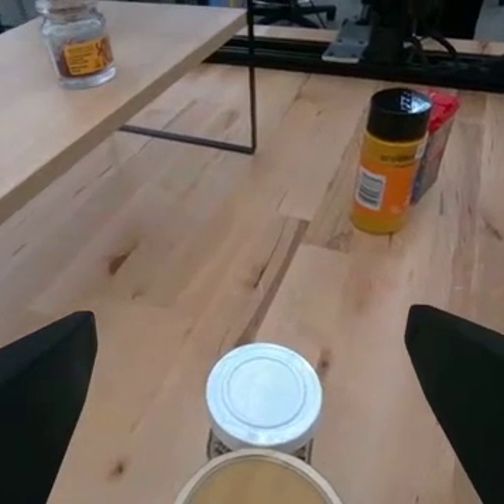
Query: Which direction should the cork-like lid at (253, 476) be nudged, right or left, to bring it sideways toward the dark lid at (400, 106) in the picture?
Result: Right.
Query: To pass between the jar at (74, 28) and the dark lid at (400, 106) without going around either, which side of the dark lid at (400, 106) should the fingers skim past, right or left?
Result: Left.
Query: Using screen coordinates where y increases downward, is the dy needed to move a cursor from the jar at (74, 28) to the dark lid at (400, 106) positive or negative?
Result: Positive.
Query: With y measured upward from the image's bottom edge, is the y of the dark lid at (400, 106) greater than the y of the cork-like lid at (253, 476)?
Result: Yes.
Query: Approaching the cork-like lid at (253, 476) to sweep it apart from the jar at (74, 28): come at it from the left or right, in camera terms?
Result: Left.
